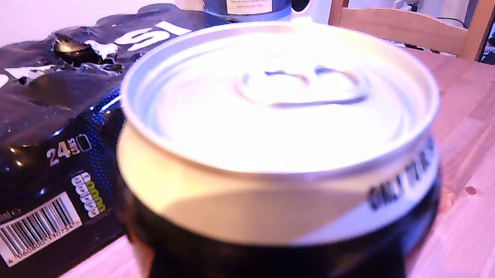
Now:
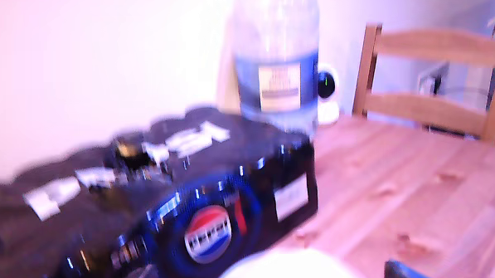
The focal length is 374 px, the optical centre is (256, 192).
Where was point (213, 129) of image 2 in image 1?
[171, 26]
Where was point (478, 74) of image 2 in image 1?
[454, 1]
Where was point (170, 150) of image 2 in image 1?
[119, 44]
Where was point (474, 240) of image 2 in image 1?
[453, 149]
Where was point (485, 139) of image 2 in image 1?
[464, 57]
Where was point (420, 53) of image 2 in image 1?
out of view
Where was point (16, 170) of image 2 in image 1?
out of view
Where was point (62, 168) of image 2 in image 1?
out of view
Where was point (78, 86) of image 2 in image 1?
out of view
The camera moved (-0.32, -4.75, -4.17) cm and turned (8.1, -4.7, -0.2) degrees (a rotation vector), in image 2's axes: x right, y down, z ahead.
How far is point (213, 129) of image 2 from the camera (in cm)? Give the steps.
Match in image 1: (171, 26)
Lens distortion: small
With the camera's turn undone = (171, 26) rotated by (-8.1, 4.7, 0.2) degrees = (207, 88)
Shift in y = 88 - 129 = -41 px
Pixels from centre = 88 - 192 = -104 px
Depth = (focal length * move down - pixels from centre * move ahead) / shift = (374 * (-4.75) - (-104) * (-4.17)) / (-41) = (-1776.5 - 433.68) / (-41) = -2210.18 / (-41) = 53.9 cm
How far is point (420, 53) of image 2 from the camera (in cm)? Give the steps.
Match in image 1: out of view, so can't triangulate
Depth by eye: about 81.6 cm
